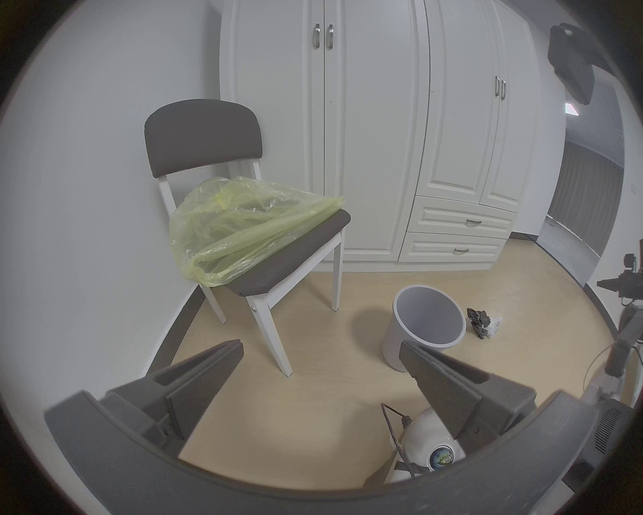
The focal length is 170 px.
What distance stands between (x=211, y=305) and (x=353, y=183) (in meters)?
0.741

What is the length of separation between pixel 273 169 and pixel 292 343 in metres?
0.677

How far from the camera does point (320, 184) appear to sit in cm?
66.8

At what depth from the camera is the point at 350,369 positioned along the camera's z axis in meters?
0.526

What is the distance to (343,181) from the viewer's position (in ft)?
2.162

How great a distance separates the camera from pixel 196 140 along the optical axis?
0.356 metres

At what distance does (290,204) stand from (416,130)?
57.1 centimetres

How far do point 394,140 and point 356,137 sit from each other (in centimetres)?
14.8

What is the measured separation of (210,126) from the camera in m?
0.374

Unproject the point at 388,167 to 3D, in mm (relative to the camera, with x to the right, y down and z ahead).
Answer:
(269, -362, 615)

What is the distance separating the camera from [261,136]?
0.551 metres

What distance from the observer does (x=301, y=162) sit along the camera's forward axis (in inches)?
24.27

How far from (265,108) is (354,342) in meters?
0.929

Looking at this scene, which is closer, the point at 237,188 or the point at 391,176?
the point at 237,188

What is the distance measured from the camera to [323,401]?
440 mm

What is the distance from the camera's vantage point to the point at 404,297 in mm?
524

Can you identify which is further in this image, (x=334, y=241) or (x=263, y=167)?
(x=263, y=167)

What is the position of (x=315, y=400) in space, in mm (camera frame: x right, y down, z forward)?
(-15, 440, 444)

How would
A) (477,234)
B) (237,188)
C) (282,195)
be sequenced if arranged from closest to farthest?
(237,188) < (282,195) < (477,234)

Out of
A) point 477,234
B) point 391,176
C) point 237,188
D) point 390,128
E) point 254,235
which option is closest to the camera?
point 254,235

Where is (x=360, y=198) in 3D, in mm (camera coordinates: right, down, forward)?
(168, -250, 701)

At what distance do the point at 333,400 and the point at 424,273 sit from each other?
2.735 ft
